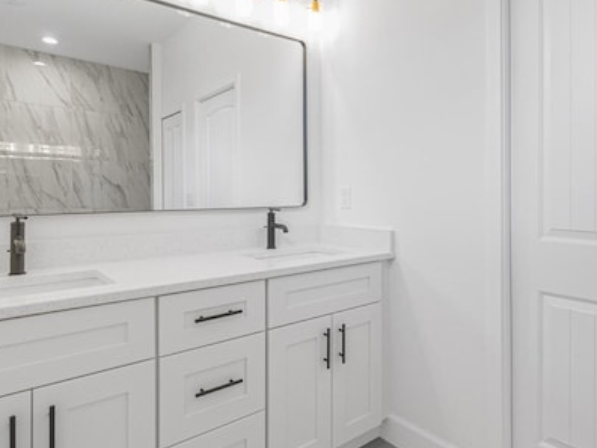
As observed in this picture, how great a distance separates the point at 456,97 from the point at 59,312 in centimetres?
152

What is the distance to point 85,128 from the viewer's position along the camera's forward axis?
1.84 m

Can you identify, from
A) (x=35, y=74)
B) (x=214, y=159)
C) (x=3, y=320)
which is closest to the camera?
(x=3, y=320)

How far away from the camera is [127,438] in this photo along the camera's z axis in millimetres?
1436

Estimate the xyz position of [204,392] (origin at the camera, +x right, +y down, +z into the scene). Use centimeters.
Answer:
(-29, 54, 155)

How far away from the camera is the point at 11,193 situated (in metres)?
1.72

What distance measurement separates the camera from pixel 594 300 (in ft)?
4.58

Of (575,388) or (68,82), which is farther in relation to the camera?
(68,82)

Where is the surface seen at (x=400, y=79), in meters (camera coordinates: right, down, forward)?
(0.46, -0.65, 1.96)

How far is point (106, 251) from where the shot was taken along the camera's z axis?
189 centimetres

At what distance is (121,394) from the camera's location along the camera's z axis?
1413 mm

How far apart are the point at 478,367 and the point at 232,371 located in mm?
928

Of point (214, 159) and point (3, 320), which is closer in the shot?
point (3, 320)

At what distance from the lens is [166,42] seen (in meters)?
1.98

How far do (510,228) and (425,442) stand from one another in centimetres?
100

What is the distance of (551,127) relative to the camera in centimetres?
147

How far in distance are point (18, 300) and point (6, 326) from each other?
7 cm

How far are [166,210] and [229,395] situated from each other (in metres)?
0.84

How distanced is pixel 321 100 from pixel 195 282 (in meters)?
1.34

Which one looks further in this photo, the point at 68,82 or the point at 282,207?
the point at 282,207

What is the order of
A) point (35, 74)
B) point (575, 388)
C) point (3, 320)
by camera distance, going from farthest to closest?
point (35, 74)
point (575, 388)
point (3, 320)

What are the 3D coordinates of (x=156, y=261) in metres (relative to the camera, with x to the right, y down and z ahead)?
(-0.56, 0.14, 1.93)

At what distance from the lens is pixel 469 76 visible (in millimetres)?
1674
